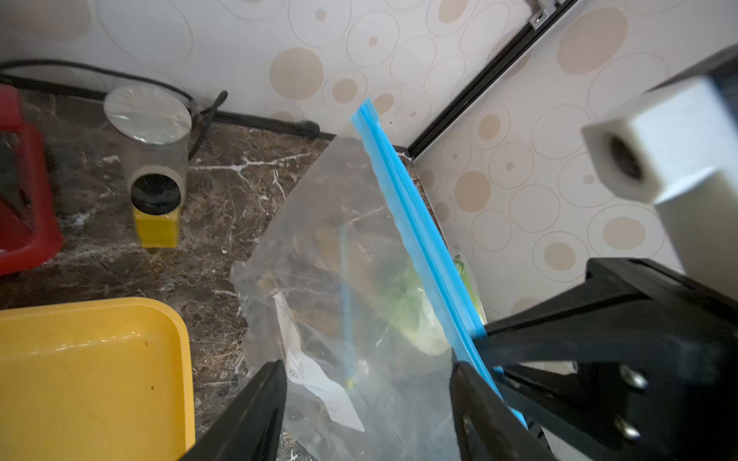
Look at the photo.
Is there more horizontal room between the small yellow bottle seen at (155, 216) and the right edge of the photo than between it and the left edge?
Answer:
Yes.
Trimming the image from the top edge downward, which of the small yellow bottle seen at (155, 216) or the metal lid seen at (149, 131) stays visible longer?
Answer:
The small yellow bottle.
